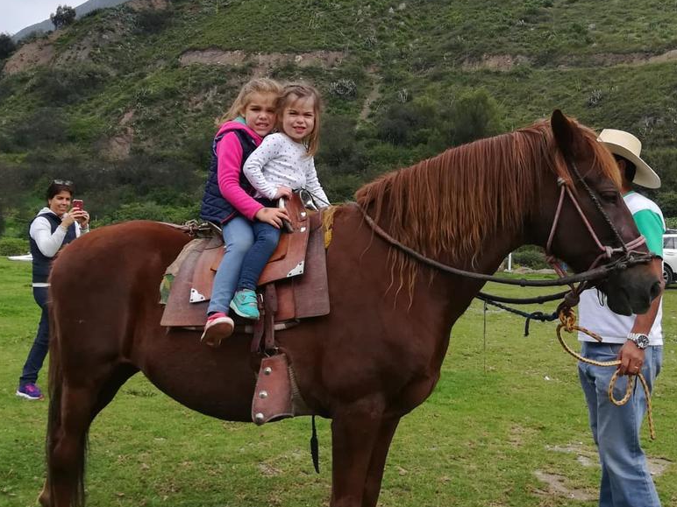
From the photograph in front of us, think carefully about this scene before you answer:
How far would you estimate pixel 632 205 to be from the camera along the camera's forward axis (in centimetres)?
338

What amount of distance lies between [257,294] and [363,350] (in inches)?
23.4

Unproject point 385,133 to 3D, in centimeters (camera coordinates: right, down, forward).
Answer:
(361, -933, 4594)

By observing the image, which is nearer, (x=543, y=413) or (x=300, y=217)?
(x=300, y=217)

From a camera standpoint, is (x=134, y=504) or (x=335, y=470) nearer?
(x=335, y=470)

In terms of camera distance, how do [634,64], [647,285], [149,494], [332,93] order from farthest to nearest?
[332,93] > [634,64] > [149,494] > [647,285]

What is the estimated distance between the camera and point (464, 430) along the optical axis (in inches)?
232

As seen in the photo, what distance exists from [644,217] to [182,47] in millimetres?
65724

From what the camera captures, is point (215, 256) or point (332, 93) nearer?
point (215, 256)

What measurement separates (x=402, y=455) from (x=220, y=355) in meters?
2.59

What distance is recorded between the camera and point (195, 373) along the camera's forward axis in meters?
3.22

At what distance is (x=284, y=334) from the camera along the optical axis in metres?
3.01

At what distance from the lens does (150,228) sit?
3.67 m

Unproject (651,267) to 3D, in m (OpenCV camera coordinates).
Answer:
(1.45, 0.06, 2.83)

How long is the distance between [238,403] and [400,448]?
2.55m

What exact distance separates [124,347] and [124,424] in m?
2.61

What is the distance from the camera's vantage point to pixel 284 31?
203 ft

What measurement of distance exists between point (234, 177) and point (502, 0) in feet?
220

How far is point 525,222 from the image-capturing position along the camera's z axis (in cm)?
302

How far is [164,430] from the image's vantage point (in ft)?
18.4

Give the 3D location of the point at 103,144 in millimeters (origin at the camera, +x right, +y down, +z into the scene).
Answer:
(-20060, -9356, 49964)

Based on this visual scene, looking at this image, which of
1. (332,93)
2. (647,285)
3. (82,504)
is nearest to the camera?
(647,285)

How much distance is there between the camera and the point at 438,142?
42.2 metres
